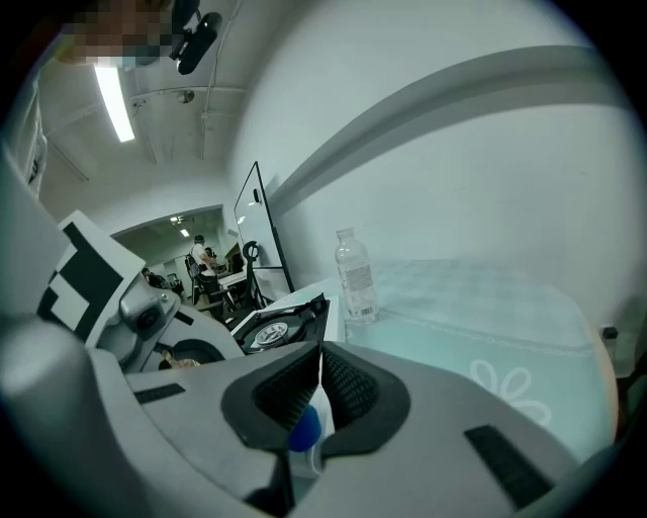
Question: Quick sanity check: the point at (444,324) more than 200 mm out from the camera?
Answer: Yes.

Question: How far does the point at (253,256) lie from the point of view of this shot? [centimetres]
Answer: Maybe 147.1 cm.

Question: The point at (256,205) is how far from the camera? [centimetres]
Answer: Close to 122.6 cm.

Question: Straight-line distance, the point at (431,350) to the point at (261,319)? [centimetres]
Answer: They're about 35.6 cm apart.

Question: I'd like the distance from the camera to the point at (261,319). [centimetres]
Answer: It's 33.3 cm away.

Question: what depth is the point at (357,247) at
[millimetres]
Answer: The camera is 329 mm from the point at (357,247).

